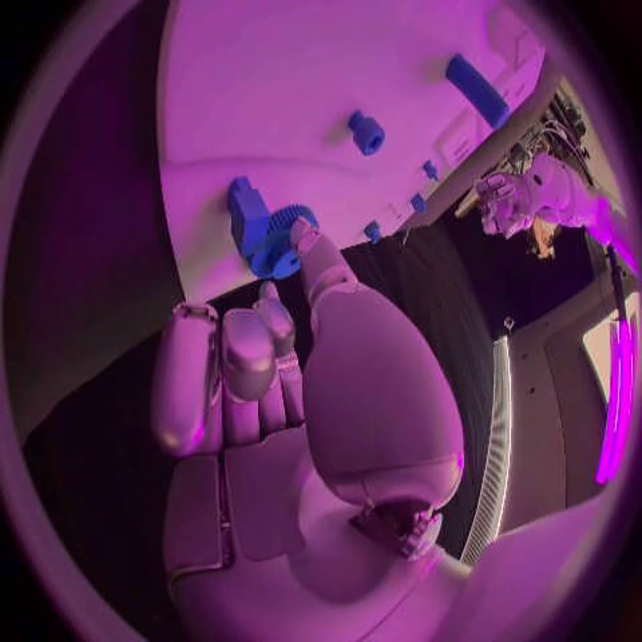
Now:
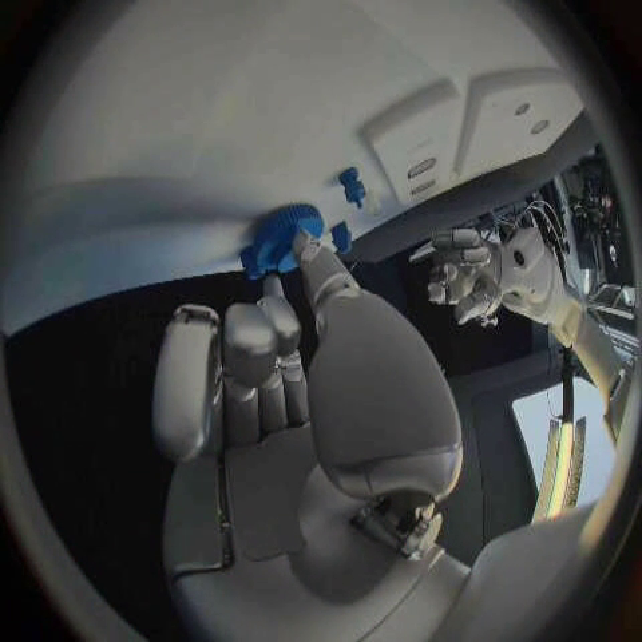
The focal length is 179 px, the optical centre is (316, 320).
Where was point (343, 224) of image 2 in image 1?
[417, 194]
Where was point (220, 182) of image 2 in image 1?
[385, 179]
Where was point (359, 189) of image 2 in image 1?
[436, 170]
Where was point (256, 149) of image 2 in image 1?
[403, 162]
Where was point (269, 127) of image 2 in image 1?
[410, 152]
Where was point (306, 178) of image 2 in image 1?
[412, 171]
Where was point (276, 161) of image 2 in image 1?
[406, 166]
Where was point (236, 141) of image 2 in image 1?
[399, 160]
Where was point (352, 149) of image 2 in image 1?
[432, 151]
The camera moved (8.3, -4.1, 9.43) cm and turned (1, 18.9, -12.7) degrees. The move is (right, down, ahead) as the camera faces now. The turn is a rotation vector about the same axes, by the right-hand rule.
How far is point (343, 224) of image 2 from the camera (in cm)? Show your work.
In image 1: (417, 194)
Lens distortion: too large to triangulate
Depth by eye ≈ 18.1 cm
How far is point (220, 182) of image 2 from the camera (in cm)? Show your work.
In image 1: (385, 179)
Lens distortion: too large to triangulate
Depth by eye ≈ 6.8 cm
